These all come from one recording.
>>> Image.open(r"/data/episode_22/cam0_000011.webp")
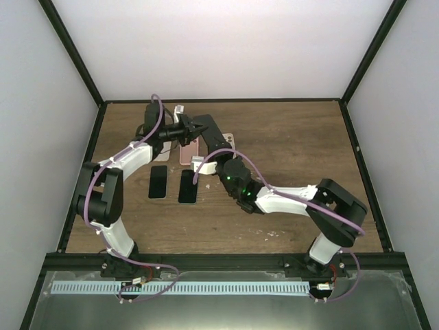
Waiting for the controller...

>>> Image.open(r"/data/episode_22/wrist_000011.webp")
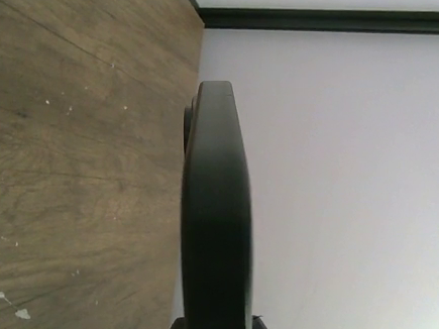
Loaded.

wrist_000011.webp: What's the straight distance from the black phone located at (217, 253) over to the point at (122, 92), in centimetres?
43.6 cm.
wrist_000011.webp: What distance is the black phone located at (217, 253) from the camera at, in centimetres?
5.6 cm.
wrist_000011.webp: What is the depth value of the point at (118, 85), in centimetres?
45.7 cm.
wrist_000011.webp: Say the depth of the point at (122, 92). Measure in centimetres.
46.6 cm.
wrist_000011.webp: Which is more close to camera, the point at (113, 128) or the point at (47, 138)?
The point at (47, 138).
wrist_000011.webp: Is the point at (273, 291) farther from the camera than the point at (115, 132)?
Yep.
